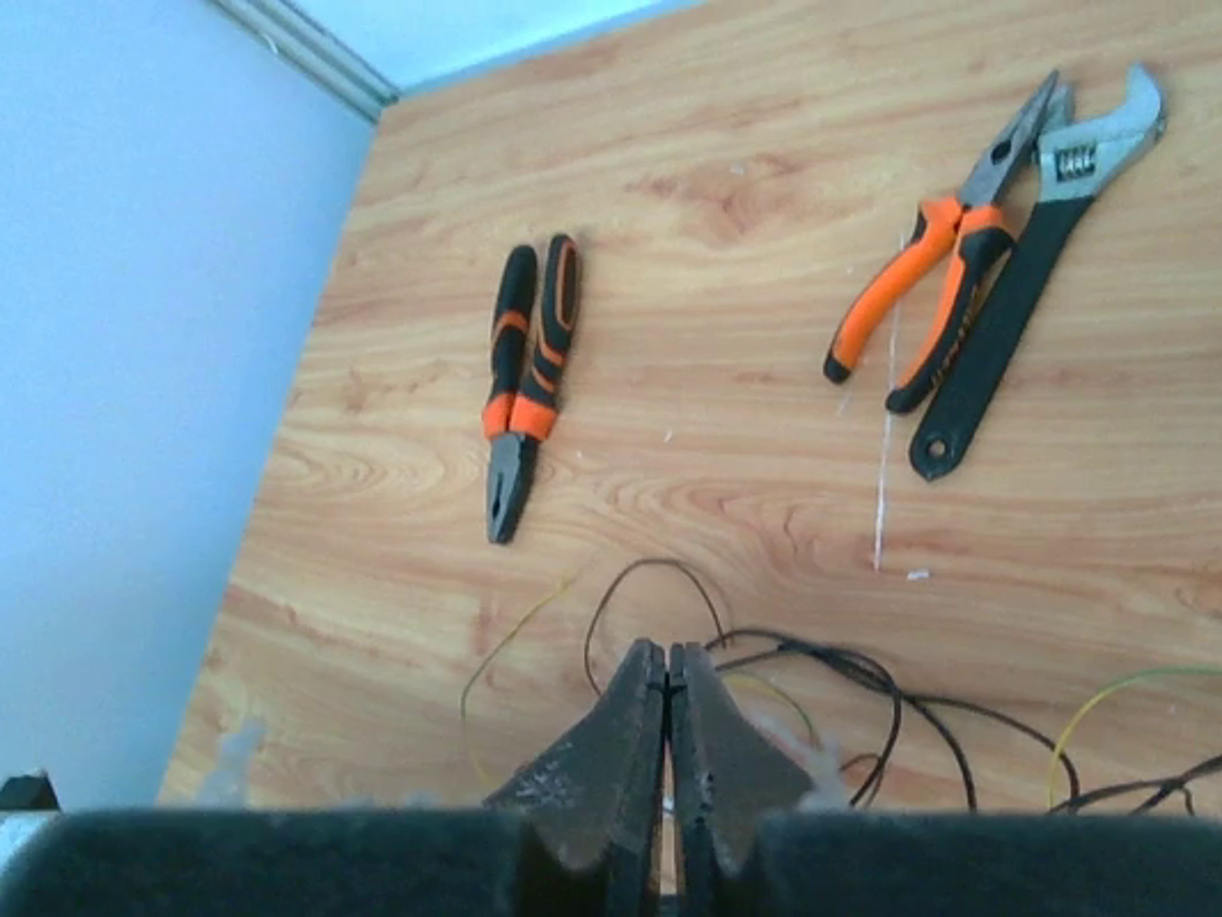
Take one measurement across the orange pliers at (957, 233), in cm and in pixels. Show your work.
Actual size ~ 4.4 cm
Opposite edges: (917, 212), (1002, 258)
Apparent size = sqrt((1002 - 917)**2 + (258 - 212)**2) = 97 px
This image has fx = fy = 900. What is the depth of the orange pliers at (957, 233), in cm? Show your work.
Distance from the camera = focal length * actual size / apparent size = 900 * 4.4 / 97 = 40.8 cm
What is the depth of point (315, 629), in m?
0.63
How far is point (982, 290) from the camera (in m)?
0.39
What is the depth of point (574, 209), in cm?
58.6
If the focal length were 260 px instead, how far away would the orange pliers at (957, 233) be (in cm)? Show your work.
Distance from the camera = focal length * actual size / apparent size = 260 * 4.4 / 97 = 11.8 cm
